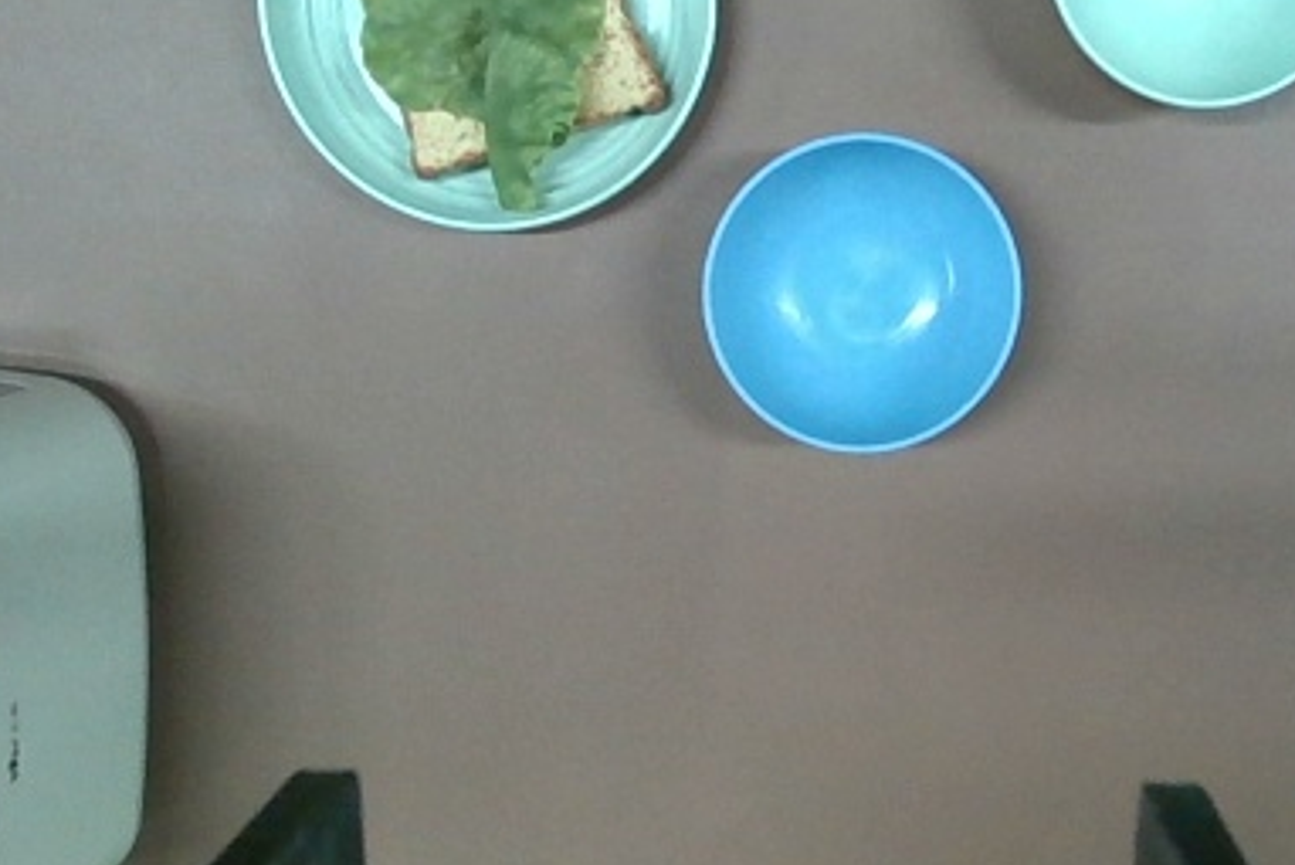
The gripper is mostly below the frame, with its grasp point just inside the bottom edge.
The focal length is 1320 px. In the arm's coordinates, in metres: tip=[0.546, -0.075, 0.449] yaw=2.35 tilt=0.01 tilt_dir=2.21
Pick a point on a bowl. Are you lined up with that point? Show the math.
Bowl: pixel (866, 259)
Where the gripper would land: (800, 416)
Offset right in the picture ≈ 0.031 m
Offset up in the picture ≈ 0.067 m
Picture right, in the arm's axes = (cos(yaw), sin(yaw)) = (cos(2.35), sin(2.35)) = (-0.703, 0.711)
Picture up, in the arm's axes = (-sin(yaw), cos(yaw)) = (-0.711, -0.703)
Move = offset right * picture right + offset up * picture up = 0.031 * (-0.703, 0.711) + 0.067 * (-0.711, -0.703) = (-0.069, -0.025) m
New position = tip + move = (0.546, -0.075) + (-0.069, -0.025) = (0.477, -0.100) m
Distance to move = sqrt((-0.069)^2 + (-0.025)^2) = 0.073 m
Lined up (within 0.02 m)? 0.073 >= 0.02, so no
